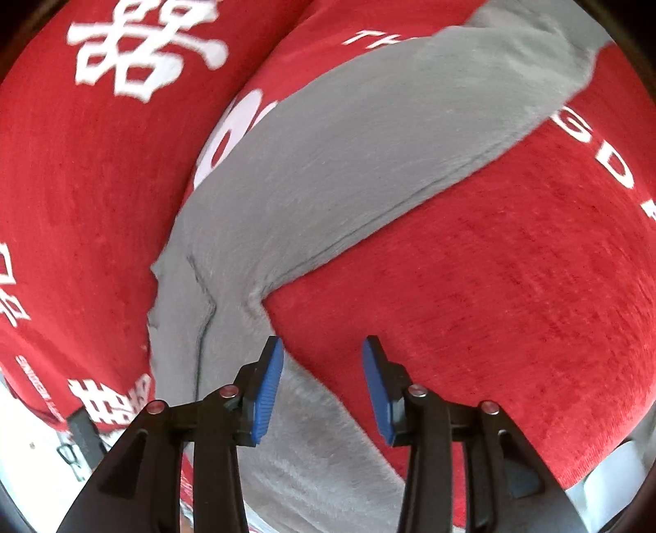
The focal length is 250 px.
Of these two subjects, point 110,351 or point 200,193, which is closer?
point 200,193

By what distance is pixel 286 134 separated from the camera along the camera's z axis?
6.56 inches

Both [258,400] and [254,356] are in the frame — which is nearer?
[258,400]

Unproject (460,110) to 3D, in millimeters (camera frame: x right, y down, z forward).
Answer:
(73, -88, 95)

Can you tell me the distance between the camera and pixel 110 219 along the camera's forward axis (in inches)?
8.80

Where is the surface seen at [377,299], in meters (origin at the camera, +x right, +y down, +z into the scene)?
(0.029, 0.011, 0.128)

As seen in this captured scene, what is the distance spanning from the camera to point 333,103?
0.466 ft

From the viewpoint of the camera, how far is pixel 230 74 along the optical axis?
19.9cm

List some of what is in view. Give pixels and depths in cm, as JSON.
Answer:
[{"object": "red cover", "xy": [513, 308], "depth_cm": 8.9}]

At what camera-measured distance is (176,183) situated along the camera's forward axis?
0.280 m

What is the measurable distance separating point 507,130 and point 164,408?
0.615ft

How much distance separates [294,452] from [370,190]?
0.611 feet

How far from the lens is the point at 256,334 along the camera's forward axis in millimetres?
179

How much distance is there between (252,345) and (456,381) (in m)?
0.142

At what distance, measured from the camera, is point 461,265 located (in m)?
0.104

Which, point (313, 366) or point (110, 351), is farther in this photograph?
point (110, 351)

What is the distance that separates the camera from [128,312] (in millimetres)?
348

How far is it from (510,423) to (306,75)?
0.838ft
